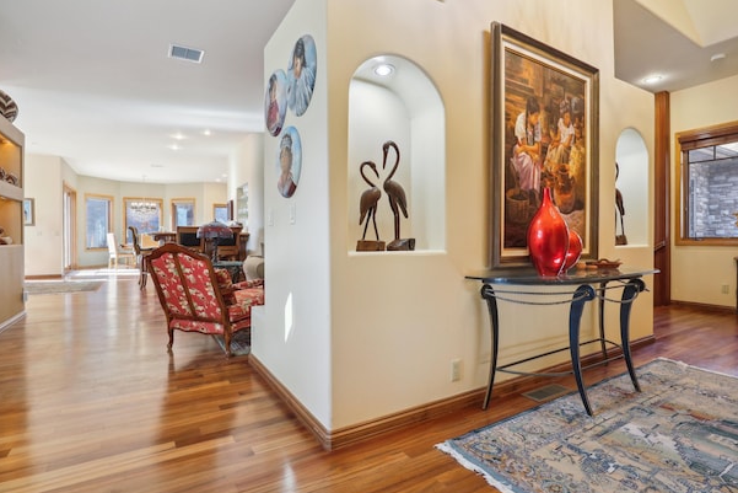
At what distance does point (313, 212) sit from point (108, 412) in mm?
1725

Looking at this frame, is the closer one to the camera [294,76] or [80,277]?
[294,76]

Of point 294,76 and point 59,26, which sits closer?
point 294,76

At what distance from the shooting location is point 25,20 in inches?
134

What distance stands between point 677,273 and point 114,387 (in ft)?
22.6

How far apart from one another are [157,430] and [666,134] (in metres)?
6.90

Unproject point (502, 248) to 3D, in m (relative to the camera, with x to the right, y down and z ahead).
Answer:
(0.87, 0.02, 2.48)

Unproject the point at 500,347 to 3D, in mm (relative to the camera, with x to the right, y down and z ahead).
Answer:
(850, 651, 2484)

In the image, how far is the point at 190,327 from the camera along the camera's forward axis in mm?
3469

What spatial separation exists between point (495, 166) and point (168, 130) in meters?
6.63

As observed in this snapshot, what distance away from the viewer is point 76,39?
373 centimetres

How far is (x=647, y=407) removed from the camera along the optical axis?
2320 millimetres

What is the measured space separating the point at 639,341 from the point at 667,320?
1.58 m

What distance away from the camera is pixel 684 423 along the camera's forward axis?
2112 millimetres

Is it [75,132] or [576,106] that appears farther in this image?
[75,132]

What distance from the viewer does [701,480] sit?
1.62m

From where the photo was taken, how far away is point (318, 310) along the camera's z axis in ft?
6.43

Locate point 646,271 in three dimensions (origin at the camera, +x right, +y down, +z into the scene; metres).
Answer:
(1.74, 0.15, 2.41)

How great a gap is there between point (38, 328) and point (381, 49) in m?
4.77

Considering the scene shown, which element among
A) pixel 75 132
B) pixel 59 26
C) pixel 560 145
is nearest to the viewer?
pixel 560 145

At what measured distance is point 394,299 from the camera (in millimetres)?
2047

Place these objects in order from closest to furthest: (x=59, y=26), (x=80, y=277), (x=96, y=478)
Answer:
(x=96, y=478)
(x=59, y=26)
(x=80, y=277)

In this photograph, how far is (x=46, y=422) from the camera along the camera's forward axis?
2.13m
